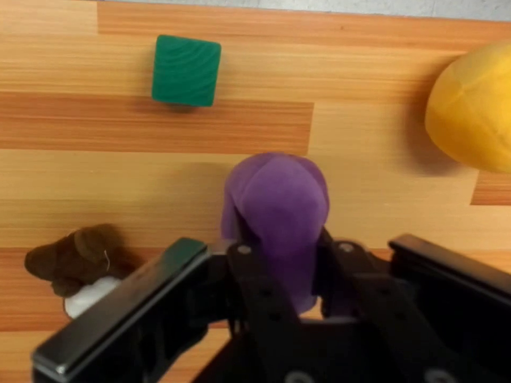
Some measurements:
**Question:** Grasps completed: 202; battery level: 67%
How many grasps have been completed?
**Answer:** 202 grasps

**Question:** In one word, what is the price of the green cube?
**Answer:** Unknown

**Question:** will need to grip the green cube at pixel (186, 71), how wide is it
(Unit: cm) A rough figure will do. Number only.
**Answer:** 3

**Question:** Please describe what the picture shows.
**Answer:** A black gripper is positioned around a purple object above a wood-patterned surface, with a green cube, a brown and white soft item and a rounded yellow object nearby.

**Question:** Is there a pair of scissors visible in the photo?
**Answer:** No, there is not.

